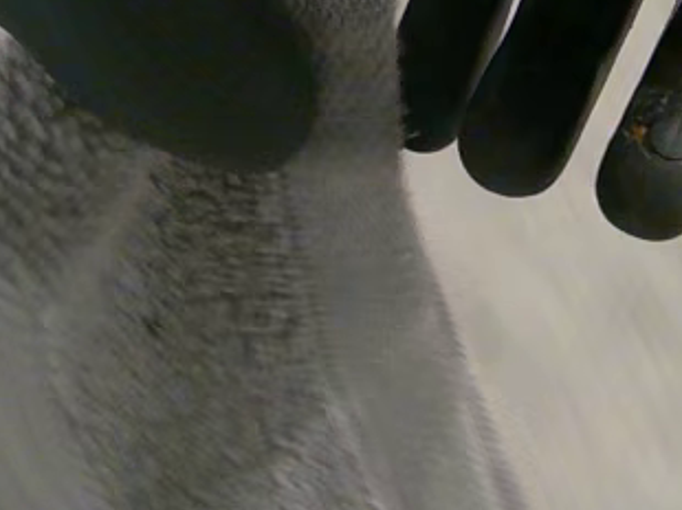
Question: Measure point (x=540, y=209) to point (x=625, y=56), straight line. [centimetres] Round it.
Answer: 11 centimeters

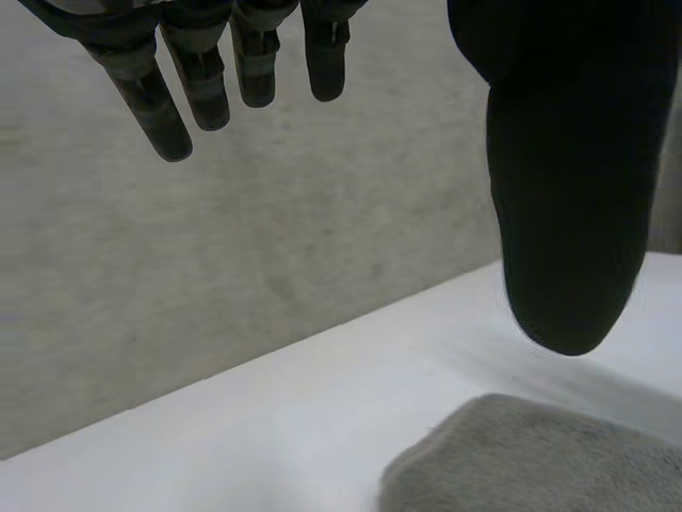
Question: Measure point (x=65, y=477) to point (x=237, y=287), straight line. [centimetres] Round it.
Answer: 33 centimeters

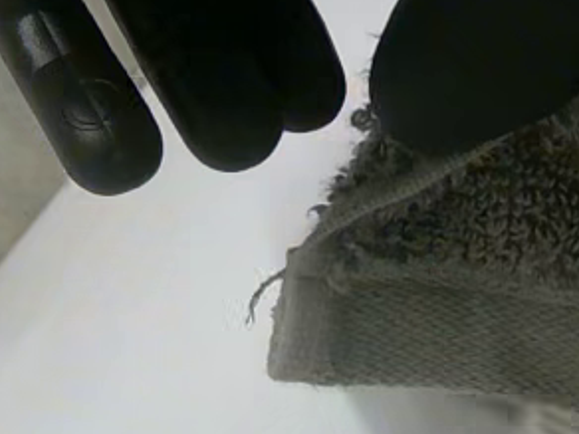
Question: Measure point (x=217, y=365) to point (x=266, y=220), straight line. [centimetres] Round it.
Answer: 7 centimeters

